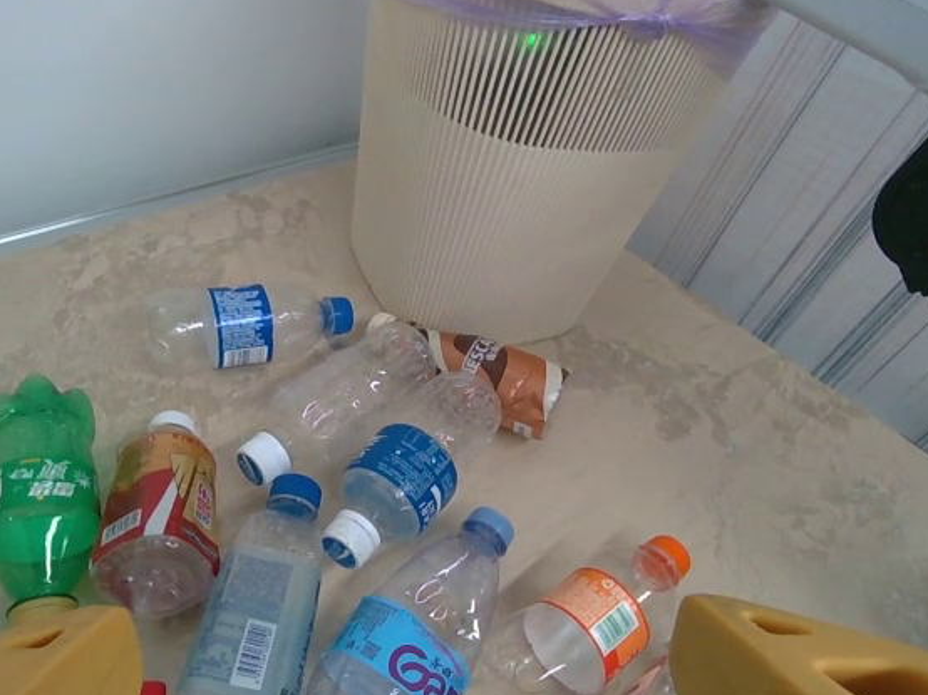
Is the claw left of the red label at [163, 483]? Return a boolean.
Answer:
False
camera frame: the location of the green bottle at [37, 530] relative to the red label at [163, 483], as left/right, up/down, forward/back distances? Use centimeters.
Answer:
Left by 5.8 cm, down by 2.1 cm, back by 2.1 cm
